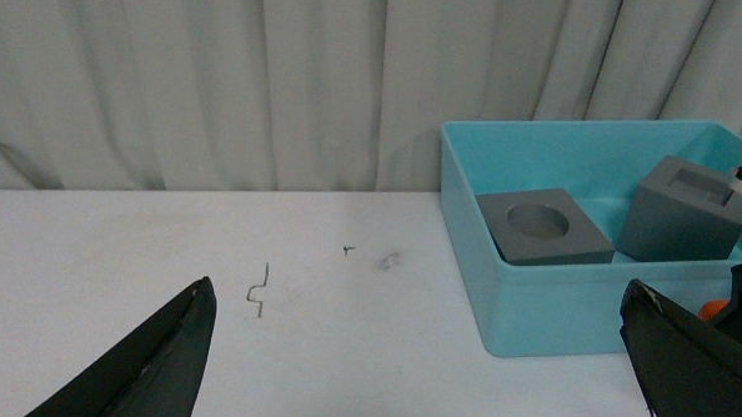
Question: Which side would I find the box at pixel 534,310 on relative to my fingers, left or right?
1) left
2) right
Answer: 2

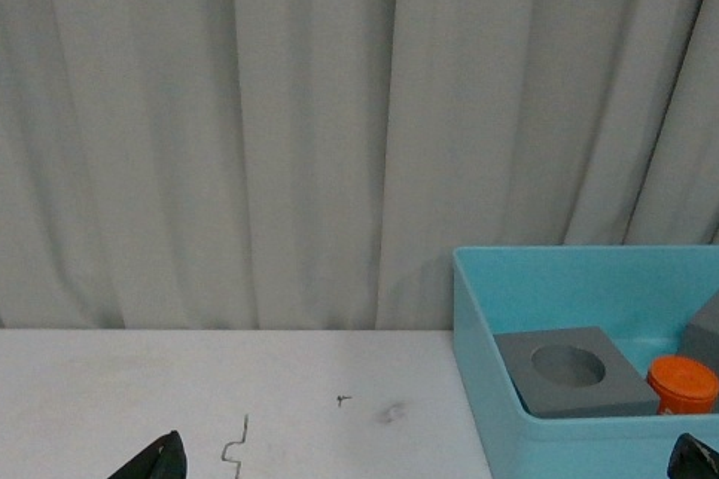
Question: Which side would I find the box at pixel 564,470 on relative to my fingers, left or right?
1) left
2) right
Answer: 2

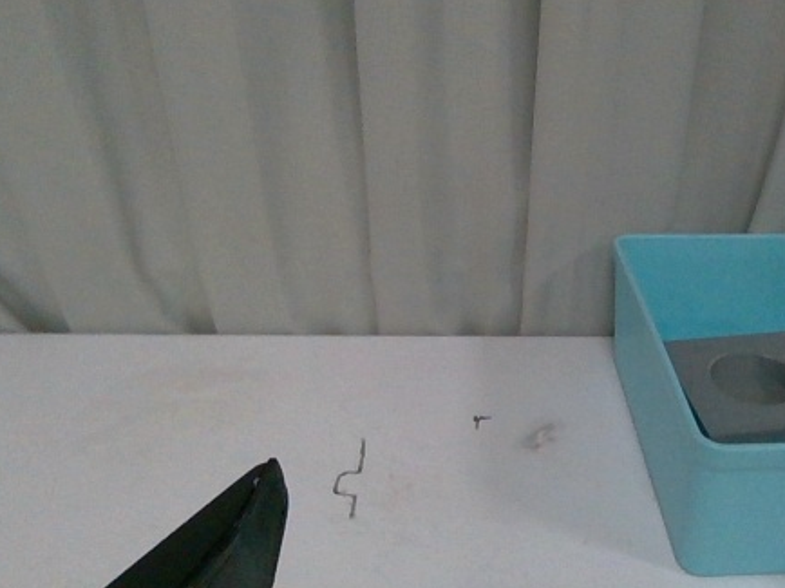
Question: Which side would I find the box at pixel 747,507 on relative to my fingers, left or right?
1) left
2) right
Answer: 2

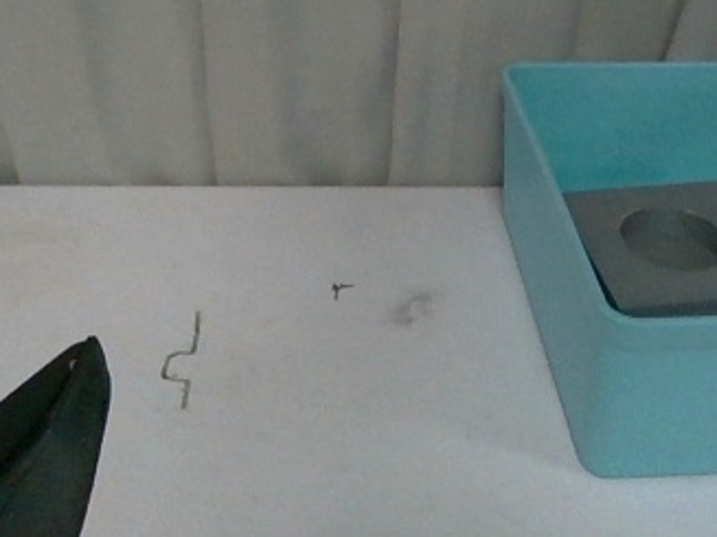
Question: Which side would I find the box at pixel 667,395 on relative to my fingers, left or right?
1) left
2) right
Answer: 2

